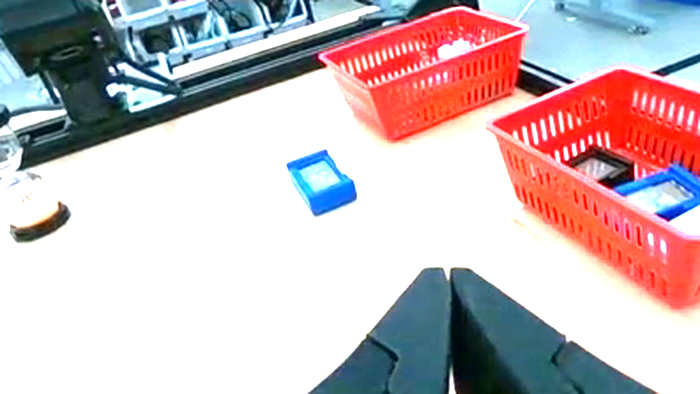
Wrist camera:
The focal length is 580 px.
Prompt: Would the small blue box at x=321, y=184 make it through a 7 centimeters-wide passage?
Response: yes

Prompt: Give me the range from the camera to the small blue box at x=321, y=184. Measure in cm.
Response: The camera is separated from the small blue box at x=321, y=184 by 41.6 centimeters.

